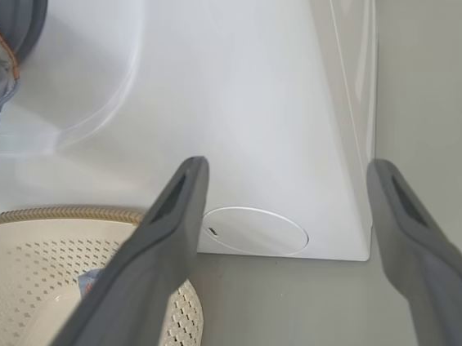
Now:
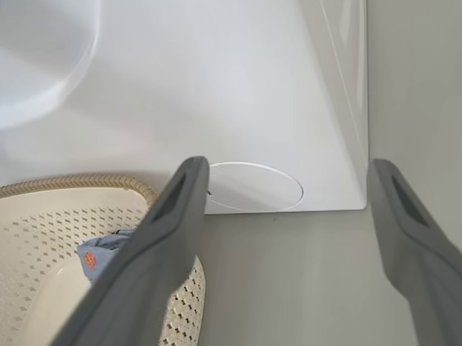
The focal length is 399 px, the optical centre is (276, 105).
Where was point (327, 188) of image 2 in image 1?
[332, 237]
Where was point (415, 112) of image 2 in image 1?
[422, 165]
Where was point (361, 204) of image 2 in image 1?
[365, 255]
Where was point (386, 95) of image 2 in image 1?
[393, 146]
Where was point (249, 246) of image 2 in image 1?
[250, 289]
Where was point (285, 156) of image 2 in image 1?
[296, 204]
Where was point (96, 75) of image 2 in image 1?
[123, 115]
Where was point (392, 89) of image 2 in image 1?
[399, 140]
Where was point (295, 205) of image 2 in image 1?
[299, 252]
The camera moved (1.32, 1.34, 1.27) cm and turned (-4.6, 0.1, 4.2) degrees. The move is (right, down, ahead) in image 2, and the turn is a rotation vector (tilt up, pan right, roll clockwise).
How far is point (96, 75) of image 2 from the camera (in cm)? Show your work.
Match in image 1: (123, 115)
Lens distortion: small
Corrected for the turn = (123, 115) rotated by (4.6, -0.1, -4.2) degrees = (122, 94)
Shift in x = 122 - 96 = 26 px
Pixels from centre = 122 - 276 = -154 px
Depth = (focal length * move right - pixels from centre * move ahead) / shift = (399 * 1.32 - (-154) * 1.27) / 26 = (526.68 - (-195.58)) / 26 = 722.26 / 26 = 27.8 cm
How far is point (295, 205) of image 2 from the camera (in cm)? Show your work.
Match in image 1: (299, 252)
Lens distortion: small
Corrected for the turn = (299, 252) rotated by (4.6, -0.1, -4.2) degrees = (307, 215)
Shift in x = 307 - 295 = 12 px
Pixels from centre = 307 - 276 = 31 px
Depth = (focal length * move right - pixels from centre * move ahead) / shift = (399 * 1.32 - 31 * 1.27) / 12 = (526.68 - 39.37) / 12 = 487.31 / 12 = 40.6 cm
